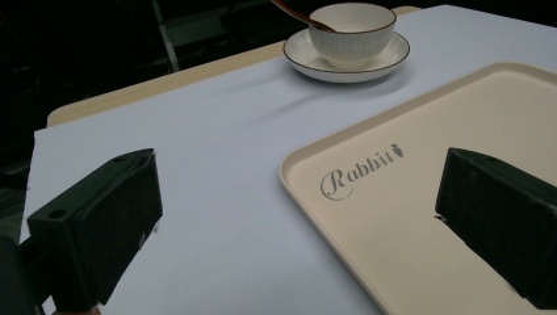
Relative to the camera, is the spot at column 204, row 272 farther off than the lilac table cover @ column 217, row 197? no
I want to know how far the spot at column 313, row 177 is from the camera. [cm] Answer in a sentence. The z-distance from the camera to the spot at column 313, row 177 is 27.0 centimetres.
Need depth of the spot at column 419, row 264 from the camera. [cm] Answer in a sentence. Relative to the camera, the spot at column 419, row 264 sits at a depth of 20.4 centimetres.
